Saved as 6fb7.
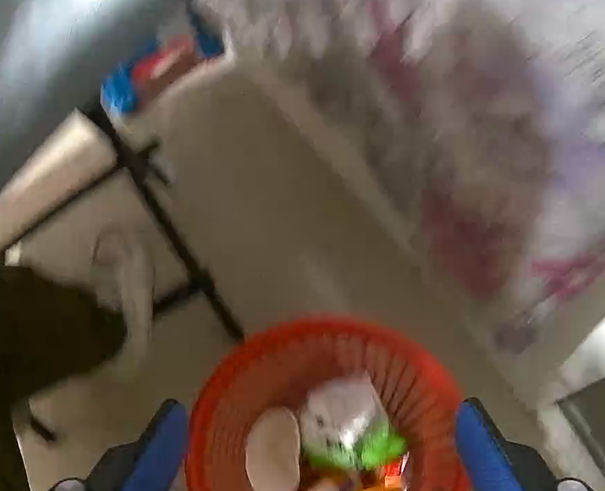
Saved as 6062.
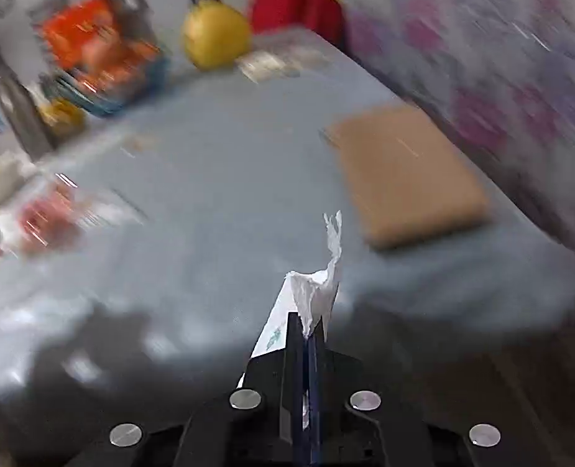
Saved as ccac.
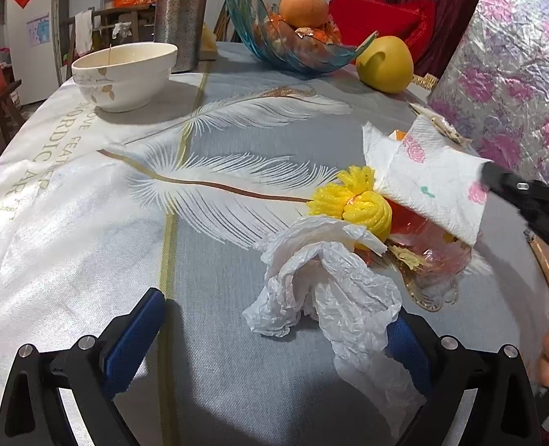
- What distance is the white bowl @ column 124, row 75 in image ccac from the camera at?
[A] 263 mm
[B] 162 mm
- B
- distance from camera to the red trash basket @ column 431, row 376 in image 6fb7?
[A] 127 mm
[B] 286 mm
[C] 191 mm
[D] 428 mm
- B
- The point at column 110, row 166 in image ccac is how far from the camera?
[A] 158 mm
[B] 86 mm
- A
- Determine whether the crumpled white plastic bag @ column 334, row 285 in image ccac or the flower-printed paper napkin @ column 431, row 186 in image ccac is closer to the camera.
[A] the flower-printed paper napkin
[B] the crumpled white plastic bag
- B
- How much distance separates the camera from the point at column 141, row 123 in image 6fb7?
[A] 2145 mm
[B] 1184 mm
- B
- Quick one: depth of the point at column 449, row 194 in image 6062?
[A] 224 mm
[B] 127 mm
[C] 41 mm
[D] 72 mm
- A
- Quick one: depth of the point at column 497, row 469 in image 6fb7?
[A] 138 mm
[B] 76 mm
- B
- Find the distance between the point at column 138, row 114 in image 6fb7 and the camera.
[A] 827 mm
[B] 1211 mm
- B
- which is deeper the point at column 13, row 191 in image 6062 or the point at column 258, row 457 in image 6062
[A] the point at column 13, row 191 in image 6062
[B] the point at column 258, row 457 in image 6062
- A
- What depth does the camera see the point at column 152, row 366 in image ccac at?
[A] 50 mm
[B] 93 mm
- B
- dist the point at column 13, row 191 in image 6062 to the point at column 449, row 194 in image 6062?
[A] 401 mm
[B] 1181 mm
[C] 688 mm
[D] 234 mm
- C
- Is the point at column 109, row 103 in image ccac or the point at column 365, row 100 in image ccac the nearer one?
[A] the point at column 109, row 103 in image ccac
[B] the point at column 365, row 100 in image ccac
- A
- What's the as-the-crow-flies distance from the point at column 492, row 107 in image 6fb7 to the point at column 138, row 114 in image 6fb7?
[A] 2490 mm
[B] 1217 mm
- B
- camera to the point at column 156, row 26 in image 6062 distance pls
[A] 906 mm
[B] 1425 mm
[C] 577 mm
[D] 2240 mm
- D
